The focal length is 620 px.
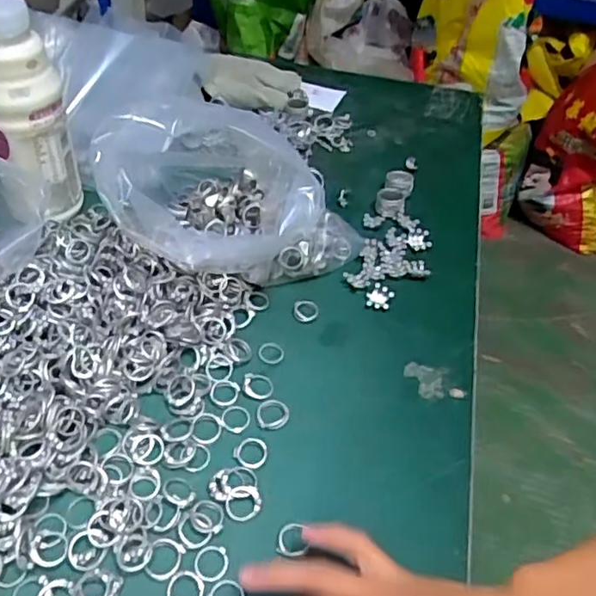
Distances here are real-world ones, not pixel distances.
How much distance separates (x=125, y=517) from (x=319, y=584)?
125 millimetres

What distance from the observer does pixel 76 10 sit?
771 mm

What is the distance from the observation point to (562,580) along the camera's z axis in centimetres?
32.9

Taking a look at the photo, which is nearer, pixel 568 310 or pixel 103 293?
pixel 103 293

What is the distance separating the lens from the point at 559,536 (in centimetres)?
113.4

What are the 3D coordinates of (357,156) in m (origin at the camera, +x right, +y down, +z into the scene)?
(0.065, -0.158, 0.680)

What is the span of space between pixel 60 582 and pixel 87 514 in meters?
0.042

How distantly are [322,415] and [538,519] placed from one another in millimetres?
868

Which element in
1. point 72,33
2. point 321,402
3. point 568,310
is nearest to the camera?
point 321,402

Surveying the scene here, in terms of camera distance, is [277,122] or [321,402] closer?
[321,402]

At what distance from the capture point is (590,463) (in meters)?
1.259

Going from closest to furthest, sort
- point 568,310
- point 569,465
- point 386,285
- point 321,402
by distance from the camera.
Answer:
point 321,402 → point 386,285 → point 569,465 → point 568,310

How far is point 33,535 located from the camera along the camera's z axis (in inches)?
14.44

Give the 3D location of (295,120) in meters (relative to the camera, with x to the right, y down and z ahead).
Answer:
(-0.003, -0.206, 0.707)

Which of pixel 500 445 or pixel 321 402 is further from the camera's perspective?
pixel 500 445

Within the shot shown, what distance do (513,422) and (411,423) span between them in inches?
38.66

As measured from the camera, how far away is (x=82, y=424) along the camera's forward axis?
1.350 feet

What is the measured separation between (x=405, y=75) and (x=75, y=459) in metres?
1.590

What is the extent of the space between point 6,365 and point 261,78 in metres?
0.464

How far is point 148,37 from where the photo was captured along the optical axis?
67.3 centimetres

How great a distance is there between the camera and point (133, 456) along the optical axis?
1.347 ft

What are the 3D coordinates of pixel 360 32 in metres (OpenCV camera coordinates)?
(0.173, -0.738, 1.681)

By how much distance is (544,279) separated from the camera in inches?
66.64
